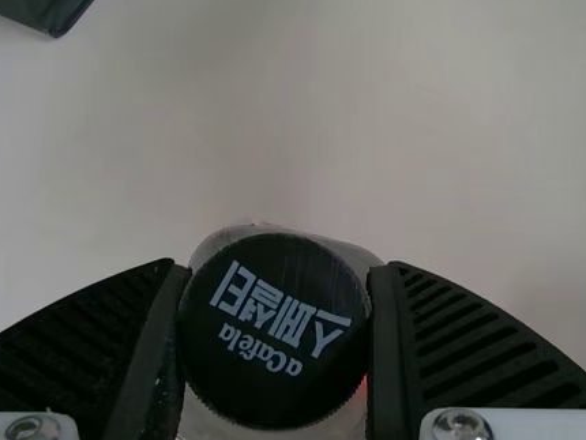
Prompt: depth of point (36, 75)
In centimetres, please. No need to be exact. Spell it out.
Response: Thirty-eight centimetres

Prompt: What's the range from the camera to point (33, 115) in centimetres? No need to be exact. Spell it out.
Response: Thirty-seven centimetres

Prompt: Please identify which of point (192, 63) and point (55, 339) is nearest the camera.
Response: Point (55, 339)

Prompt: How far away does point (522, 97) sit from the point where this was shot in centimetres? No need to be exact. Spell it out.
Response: Thirty-six centimetres

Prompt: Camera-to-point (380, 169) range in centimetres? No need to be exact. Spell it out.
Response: Thirty-four centimetres

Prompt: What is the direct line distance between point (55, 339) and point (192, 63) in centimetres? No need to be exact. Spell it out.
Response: Thirty-two centimetres

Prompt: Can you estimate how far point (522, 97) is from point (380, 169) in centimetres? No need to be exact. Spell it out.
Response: Twelve centimetres

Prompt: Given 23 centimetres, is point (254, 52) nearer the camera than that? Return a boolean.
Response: False

